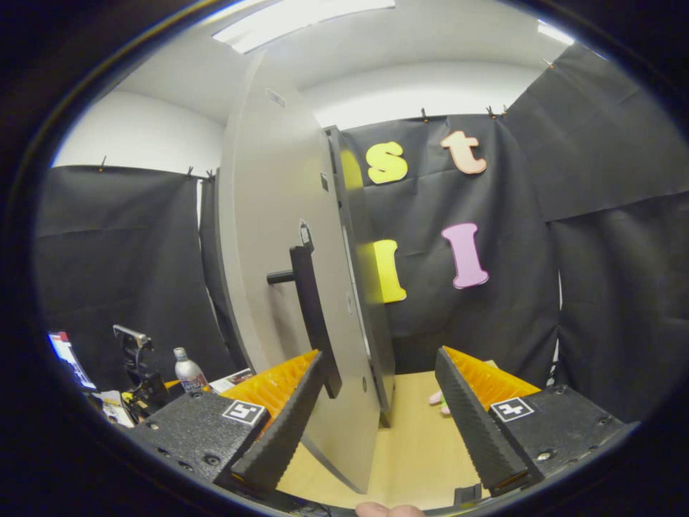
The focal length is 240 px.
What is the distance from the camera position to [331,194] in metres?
0.48

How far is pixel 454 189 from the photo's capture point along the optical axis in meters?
0.92

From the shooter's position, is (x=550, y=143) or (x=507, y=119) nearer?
(x=550, y=143)

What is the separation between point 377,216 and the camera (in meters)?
1.04

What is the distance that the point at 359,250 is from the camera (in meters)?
0.55

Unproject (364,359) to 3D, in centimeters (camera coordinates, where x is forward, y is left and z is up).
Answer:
(48.1, -4.1, -26.2)

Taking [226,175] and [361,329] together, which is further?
[361,329]

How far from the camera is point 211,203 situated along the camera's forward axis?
1.26 meters

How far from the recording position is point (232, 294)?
159 millimetres

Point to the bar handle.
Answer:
[311, 316]

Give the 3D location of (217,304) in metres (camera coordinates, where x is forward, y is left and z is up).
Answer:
(1.160, 0.741, -0.286)

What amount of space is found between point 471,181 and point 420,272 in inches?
21.30

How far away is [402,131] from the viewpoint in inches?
40.71

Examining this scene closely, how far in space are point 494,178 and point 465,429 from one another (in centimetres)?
110.6

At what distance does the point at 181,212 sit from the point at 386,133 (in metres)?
1.27

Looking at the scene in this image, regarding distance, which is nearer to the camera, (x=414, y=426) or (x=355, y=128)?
(x=414, y=426)

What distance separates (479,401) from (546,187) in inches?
43.30

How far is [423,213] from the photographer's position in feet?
3.24
